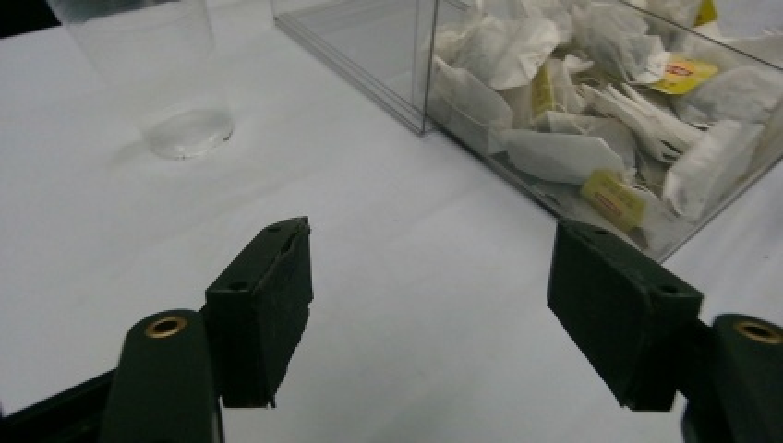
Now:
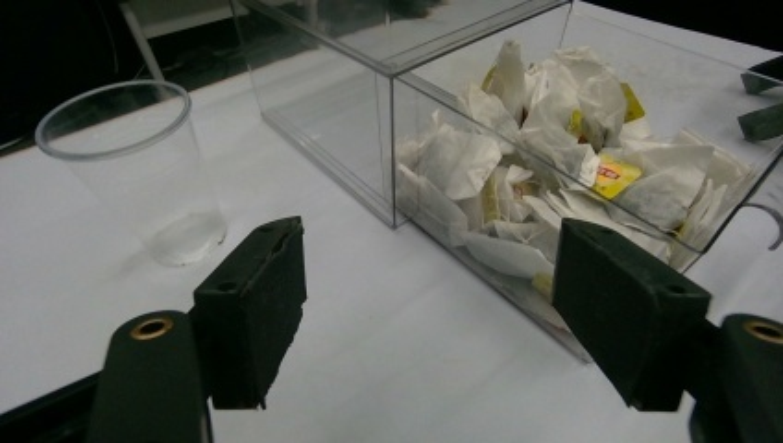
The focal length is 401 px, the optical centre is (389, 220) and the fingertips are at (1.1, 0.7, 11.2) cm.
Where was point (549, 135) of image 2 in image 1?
[616, 20]
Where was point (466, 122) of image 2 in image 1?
[515, 9]
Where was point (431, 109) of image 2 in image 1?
out of view
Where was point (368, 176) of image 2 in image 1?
[395, 84]
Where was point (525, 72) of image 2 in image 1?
out of view
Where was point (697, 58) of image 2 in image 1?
out of view
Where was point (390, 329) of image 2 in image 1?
[416, 234]
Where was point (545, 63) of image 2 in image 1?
out of view
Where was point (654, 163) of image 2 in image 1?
[734, 58]
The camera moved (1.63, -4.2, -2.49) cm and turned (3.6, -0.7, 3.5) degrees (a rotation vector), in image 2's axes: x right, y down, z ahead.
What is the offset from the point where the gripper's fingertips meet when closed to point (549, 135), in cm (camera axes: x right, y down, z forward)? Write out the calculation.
In image 1: (616, 20)
Lens distortion: small
Without the rotation = (616, 20) rotated by (-3.6, 0.7, -3.5) degrees = (604, 36)
Shift in y = 36 - 135 = -99 px
Pixels from centre = 36 - 220 = -184 px
Depth = (focal length * move down - pixels from centre * move ahead) / shift = (401 * (-4.2) - (-184) * (-2.49)) / (-99) = (-1684.2 - 458.16) / (-99) = -2142.36 / (-99) = 21.6 cm
Right of the camera = (x - centre x) * depth / focal length = (549 - 389) * 21.6 / 401 = 8.6 cm
Down from the camera = (y - centre y) * depth / focal length = (135 - 220) * 21.6 / 401 = -4.6 cm
Offset = (right, down, depth) - fingertips = (8.6, -4.6, 21.6) - (1.1, 0.7, 11.2) = (7.5, -5.3, 10.4) cm
Between the fingers? no
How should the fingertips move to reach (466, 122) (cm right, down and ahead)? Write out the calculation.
In image 1: (515, 9)
Lens distortion: small
Without the rotation = (515, 9) rotated by (-3.6, 0.7, -3.5) degrees = (504, 32)
Shift in y = 32 - 122 = -90 px
Pixels from centre = 32 - 220 = -188 px
Depth = (focal length * move down - pixels from centre * move ahead) / shift = (401 * (-4.2) - (-188) * (-2.49)) / (-90) = (-1684.2 - 468.12) / (-90) = -2152.32 / (-90) = 23.9 cm
Right of the camera = (x - centre x) * depth / focal length = (466 - 389) * 23.9 / 401 = 4.6 cm
Down from the camera = (y - centre y) * depth / focal length = (122 - 220) * 23.9 / 401 = -5.8 cm
Offset = (right, down, depth) - fingertips = (4.6, -5.8, 23.9) - (1.1, 0.7, 11.2) = (3.5, -6.5, 12.7) cm
Between the fingers? no
